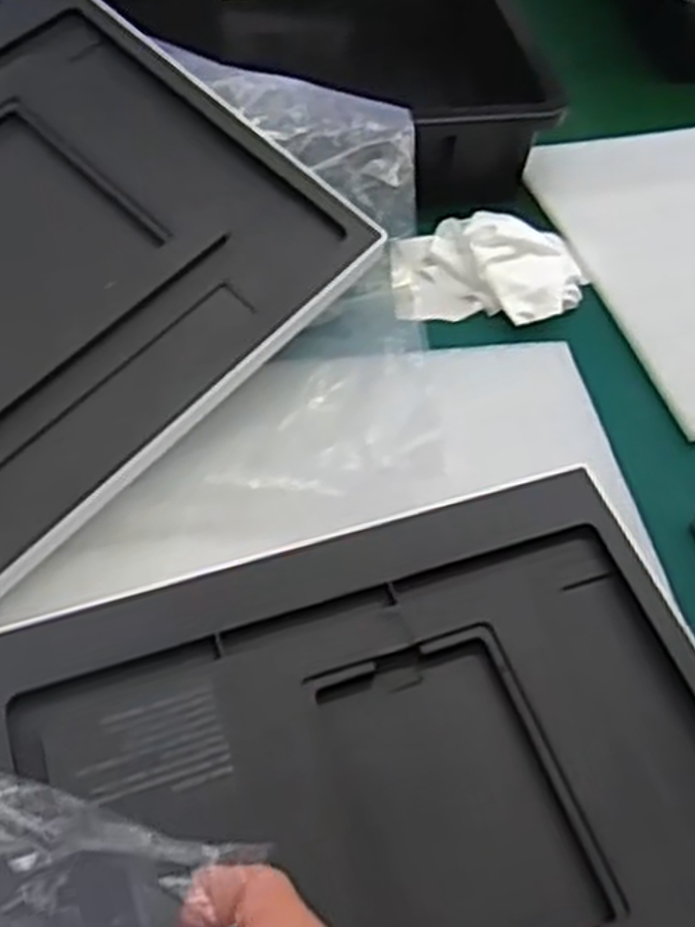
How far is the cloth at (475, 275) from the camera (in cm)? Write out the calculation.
Endpoints: (391, 266), (583, 272)
Physical size ≈ 11.2 cm
Size in the image = √((583 - 391)² + (272 - 266)²) = 192 px
Focal length ≈ 1070 px
Distance from the camera = focal length · physical size / size in the image = 1070 · 11.2 / 192 = 62.4 cm
